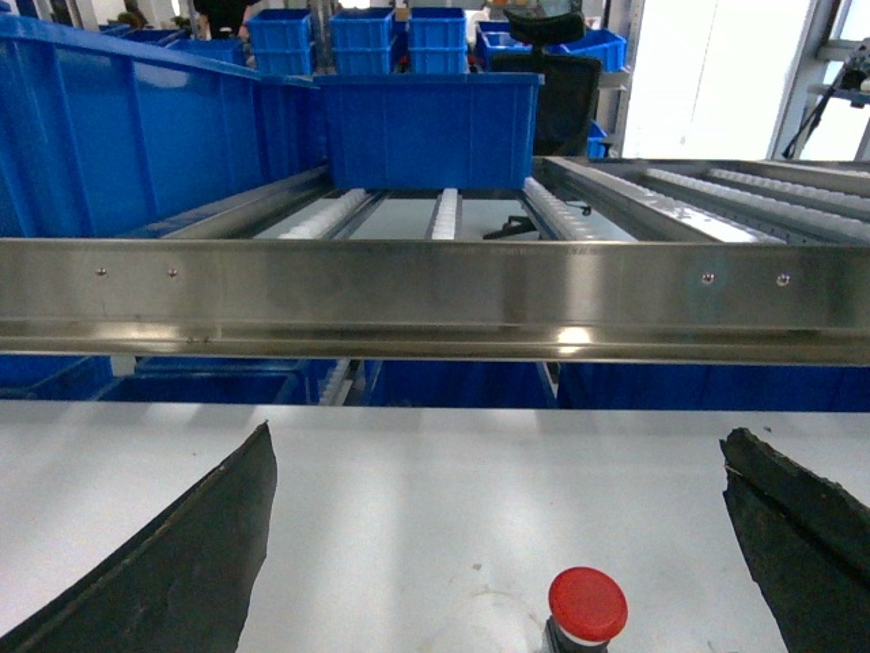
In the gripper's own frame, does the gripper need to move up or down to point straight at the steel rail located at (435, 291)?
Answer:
Down.
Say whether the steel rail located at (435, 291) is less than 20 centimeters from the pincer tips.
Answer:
No.
